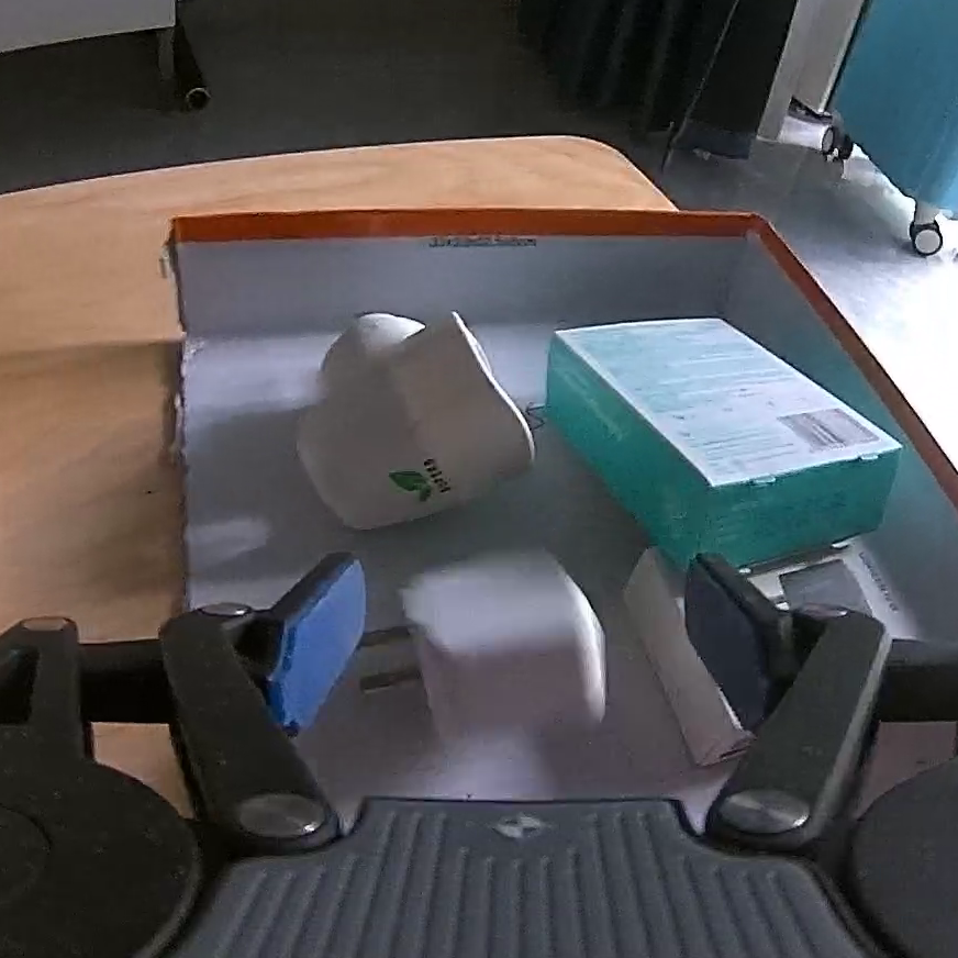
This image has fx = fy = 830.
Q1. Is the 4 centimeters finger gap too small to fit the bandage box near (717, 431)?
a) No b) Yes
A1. b

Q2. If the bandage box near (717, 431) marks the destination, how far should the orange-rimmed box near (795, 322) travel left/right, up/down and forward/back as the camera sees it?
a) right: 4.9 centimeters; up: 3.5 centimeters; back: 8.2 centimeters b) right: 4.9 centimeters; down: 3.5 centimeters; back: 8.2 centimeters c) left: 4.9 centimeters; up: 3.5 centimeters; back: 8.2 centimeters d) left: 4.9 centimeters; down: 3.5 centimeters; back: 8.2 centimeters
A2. d

